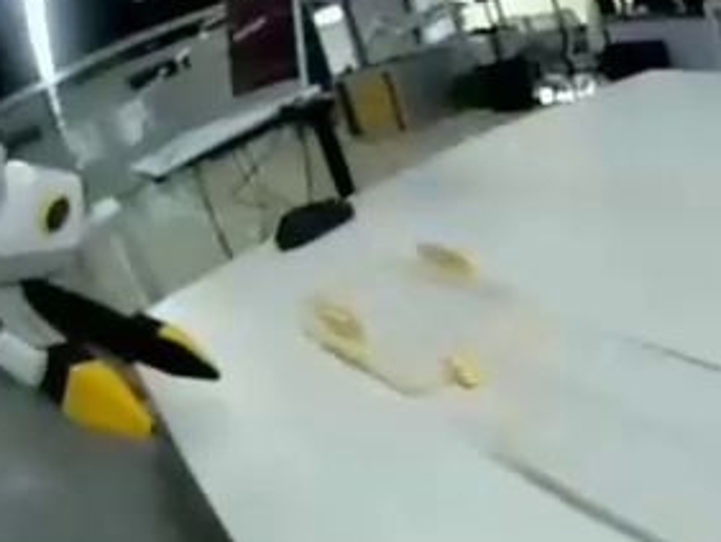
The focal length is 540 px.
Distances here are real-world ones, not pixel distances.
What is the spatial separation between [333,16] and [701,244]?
5745 millimetres

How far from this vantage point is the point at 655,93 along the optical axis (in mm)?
849

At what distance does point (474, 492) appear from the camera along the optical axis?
22.5cm

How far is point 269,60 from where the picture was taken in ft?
2.690

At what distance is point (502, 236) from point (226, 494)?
31.1cm

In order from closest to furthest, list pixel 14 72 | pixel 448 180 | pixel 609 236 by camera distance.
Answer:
pixel 609 236 → pixel 448 180 → pixel 14 72

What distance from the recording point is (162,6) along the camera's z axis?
4816 mm

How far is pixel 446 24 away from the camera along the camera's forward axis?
5.128m

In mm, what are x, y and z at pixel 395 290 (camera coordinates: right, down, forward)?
(28, 15, 435)

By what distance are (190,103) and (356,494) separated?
18.356 ft

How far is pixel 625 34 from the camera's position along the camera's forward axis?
13.101ft

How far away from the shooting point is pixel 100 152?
5.029m

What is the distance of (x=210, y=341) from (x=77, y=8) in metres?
5.075

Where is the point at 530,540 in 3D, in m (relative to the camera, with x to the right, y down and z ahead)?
(0.068, 0.108, 0.192)

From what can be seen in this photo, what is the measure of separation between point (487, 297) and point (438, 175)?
35.7 centimetres

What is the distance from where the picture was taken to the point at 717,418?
0.207 metres

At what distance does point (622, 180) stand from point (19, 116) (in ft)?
19.454

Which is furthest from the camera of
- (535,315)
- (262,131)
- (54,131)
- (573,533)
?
(54,131)

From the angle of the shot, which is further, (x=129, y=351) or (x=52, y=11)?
(x=52, y=11)

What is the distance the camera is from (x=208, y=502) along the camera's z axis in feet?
0.920

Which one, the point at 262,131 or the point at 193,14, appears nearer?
the point at 262,131

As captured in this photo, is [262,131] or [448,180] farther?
[262,131]

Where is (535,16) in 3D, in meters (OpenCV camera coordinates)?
(1.668, -2.601, 4.813)
